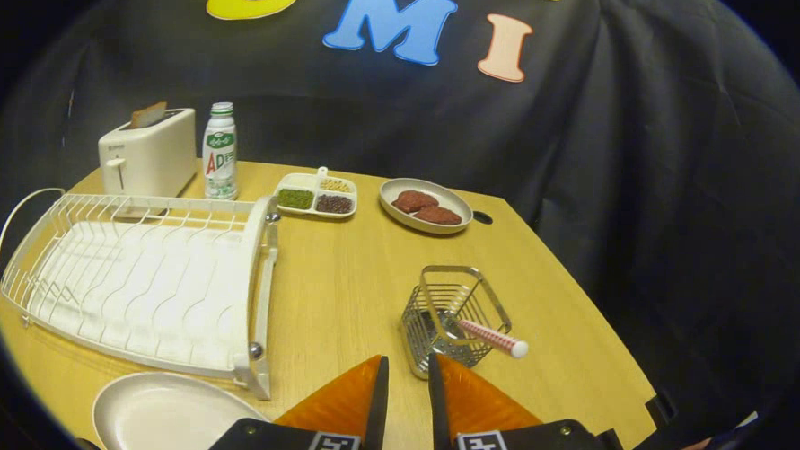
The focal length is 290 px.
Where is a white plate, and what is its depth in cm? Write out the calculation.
Pixel: (395, 186)
Opposite edges: (380, 193), (471, 219)
Apparent span = √((471 − 380)² + (219 − 193)²) = 95 px
Physical span ≈ 19.9 cm
Distance from the camera = focal length × physical span ÷ apparent span = 290 × 19.9 ÷ 95 = 60.7 cm
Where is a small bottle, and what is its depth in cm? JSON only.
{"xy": [220, 144], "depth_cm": 36.2}
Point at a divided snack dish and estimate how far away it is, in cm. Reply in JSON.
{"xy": [320, 184], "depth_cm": 56.2}
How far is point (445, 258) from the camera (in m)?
0.485
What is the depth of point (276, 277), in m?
0.343
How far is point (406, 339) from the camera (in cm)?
30.4
